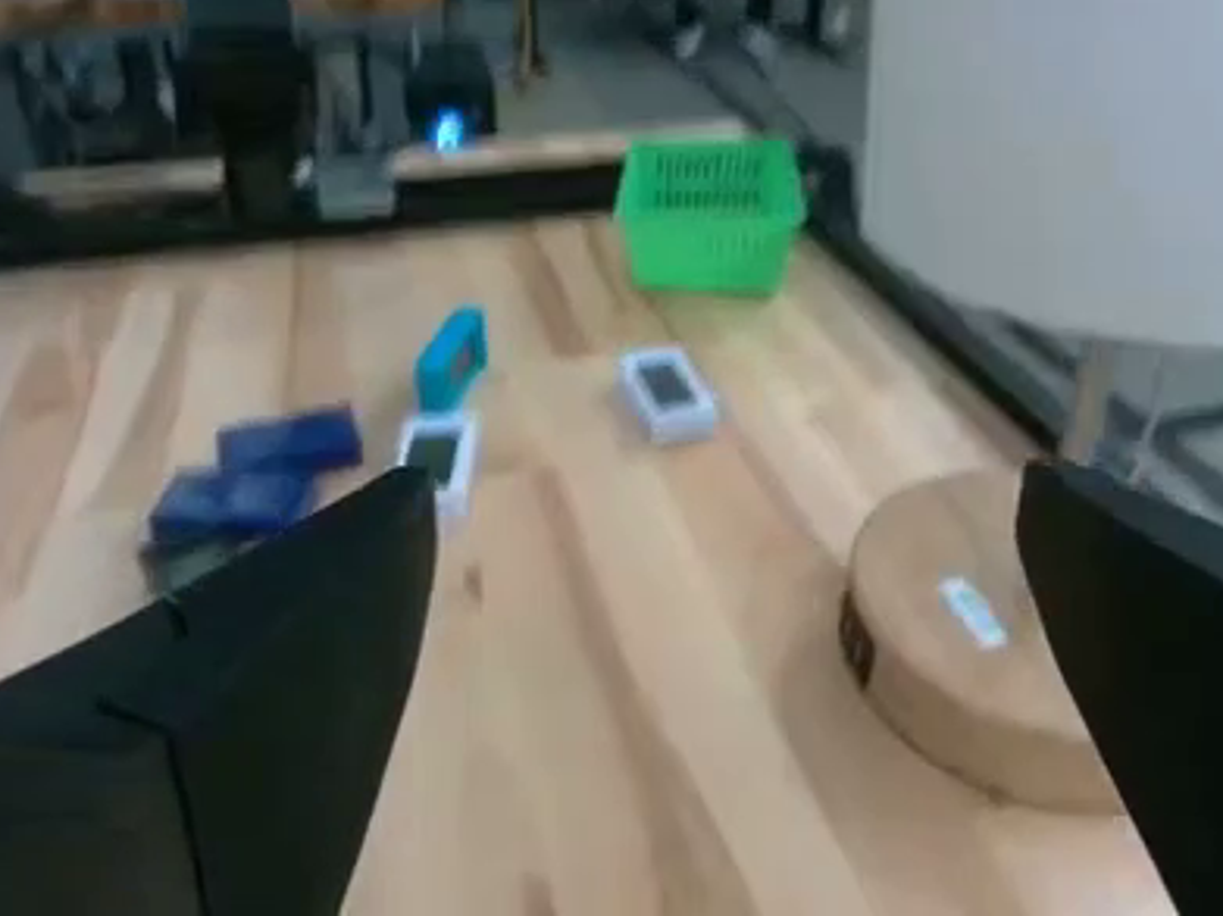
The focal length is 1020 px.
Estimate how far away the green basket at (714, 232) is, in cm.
61.2
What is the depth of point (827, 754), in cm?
34.0
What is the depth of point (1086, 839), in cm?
31.2
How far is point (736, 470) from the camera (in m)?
0.479
